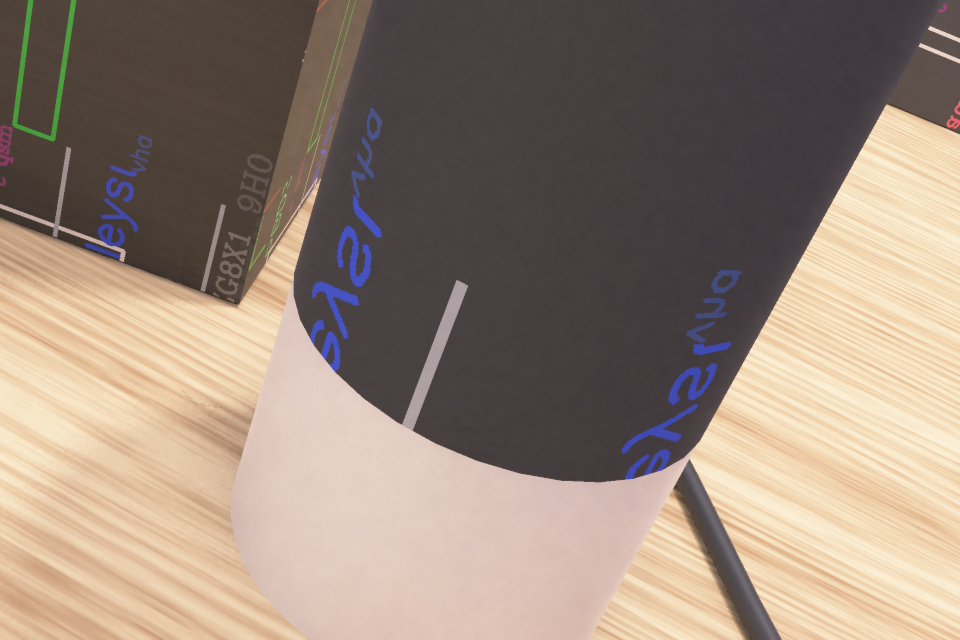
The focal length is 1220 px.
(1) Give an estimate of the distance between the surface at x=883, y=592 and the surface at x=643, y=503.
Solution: around 80 millimeters
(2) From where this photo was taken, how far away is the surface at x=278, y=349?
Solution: around 163 millimeters
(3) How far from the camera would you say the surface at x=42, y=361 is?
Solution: around 193 millimeters
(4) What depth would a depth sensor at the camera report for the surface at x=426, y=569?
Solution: around 153 millimeters
